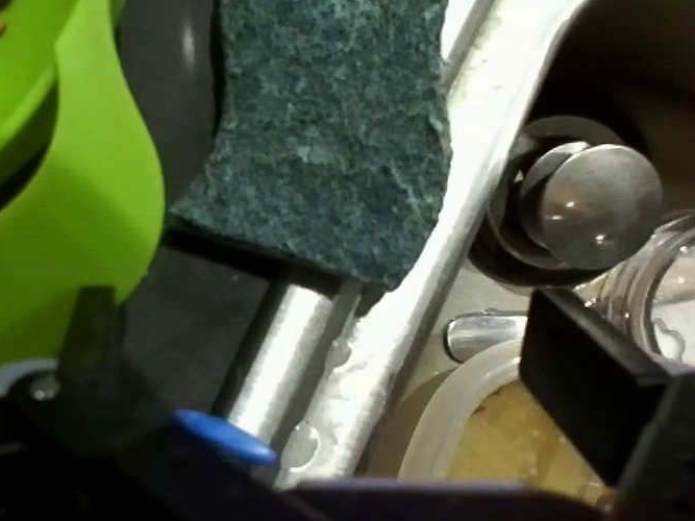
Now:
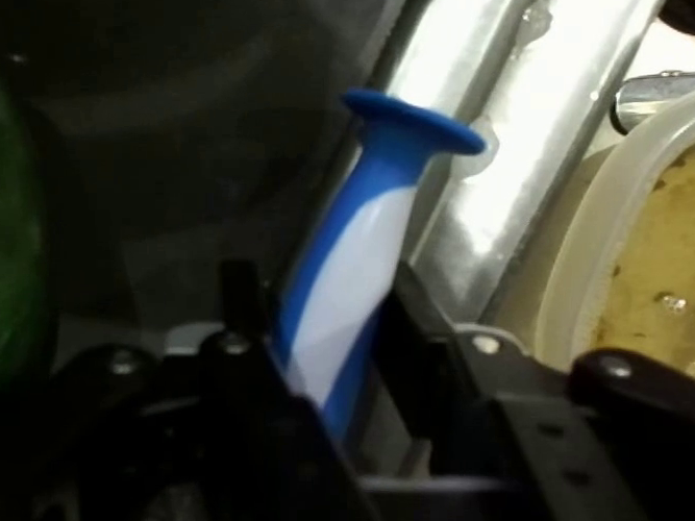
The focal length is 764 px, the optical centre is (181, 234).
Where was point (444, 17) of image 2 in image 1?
[271, 352]
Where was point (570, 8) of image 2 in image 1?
[362, 343]
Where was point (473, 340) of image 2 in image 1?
on the gripper
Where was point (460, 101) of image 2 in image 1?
[285, 413]
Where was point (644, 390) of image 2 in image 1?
on the gripper
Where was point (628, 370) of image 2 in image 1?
on the gripper
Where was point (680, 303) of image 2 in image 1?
hidden
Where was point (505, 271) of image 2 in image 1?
out of view
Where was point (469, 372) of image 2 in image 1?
on the gripper
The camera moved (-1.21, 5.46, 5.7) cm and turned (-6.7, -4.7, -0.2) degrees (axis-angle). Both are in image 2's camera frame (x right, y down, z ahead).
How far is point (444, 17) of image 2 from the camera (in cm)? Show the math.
Match in image 1: (271, 352)
Lens distortion: small
Corrected for the turn = (271, 352) rotated by (6.7, 4.7, 0.2) degrees = (334, 263)
Parallax in y = 263 - 17 = 246 px
Pixels from centre = 263 - 234 = 29 px
Depth = (focal length * move down - pixels from centre * move ahead) / parallax = (764 * 5.46 - 29 * 5.7) / 246 = (4171.44 - 165.3) / 246 = 4006.14 / 246 = 16.3 cm
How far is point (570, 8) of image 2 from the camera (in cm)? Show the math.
Match in image 1: (362, 343)
Lens distortion: small
Corrected for the turn = (362, 343) rotated by (6.7, 4.7, 0.2) degrees = (427, 255)
Parallax in y = 255 - 8 = 247 px
Pixels from centre = 255 - 234 = 21 px
Depth = (focal length * move down - pixels from centre * move ahead) / parallax = (764 * 5.46 - 21 * 5.7) / 247 = (4171.44 - 119.7) / 247 = 4051.74 / 247 = 16.4 cm
